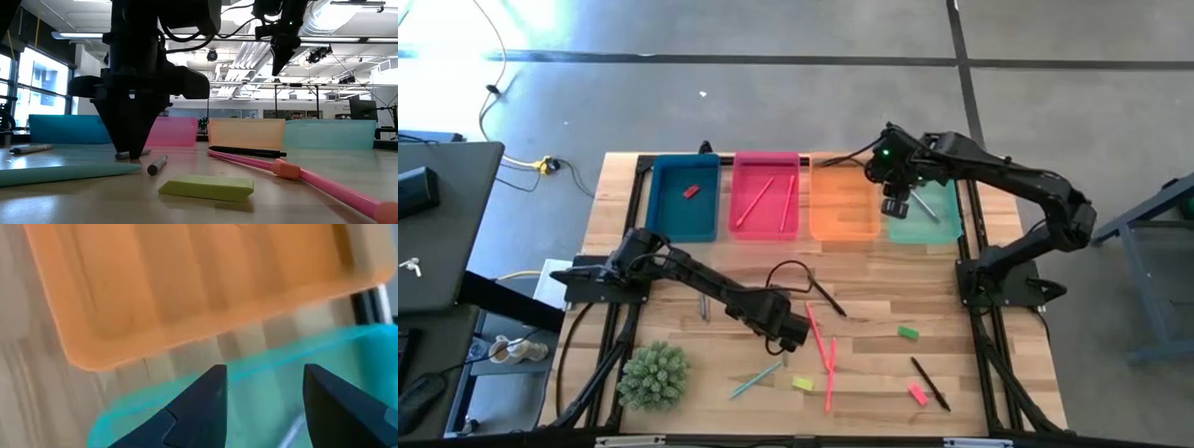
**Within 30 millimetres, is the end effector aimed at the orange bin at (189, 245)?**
no

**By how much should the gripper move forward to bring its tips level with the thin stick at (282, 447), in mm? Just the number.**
167

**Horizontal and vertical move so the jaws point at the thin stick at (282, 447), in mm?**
31 to the right, 173 down

